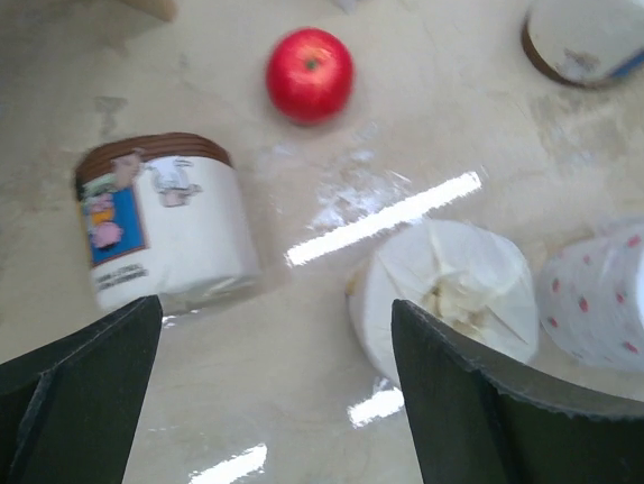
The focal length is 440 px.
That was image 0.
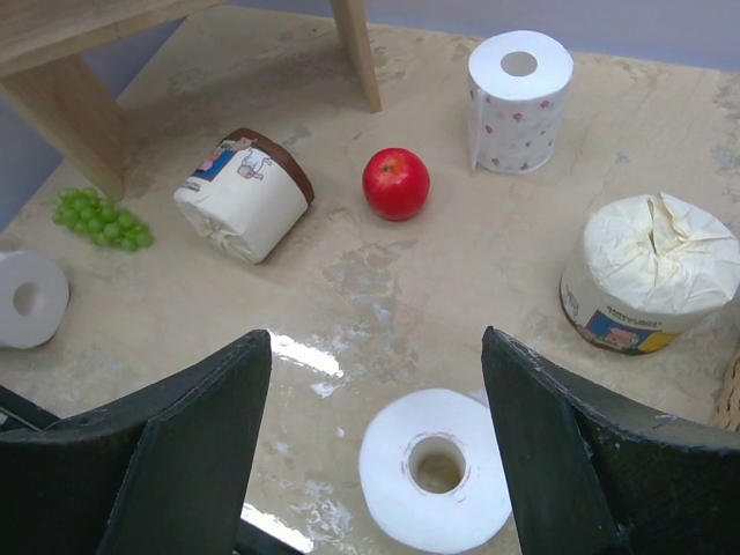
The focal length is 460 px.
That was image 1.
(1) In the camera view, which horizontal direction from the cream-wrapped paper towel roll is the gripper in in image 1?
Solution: Right
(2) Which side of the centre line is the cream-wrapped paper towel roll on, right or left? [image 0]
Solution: Right
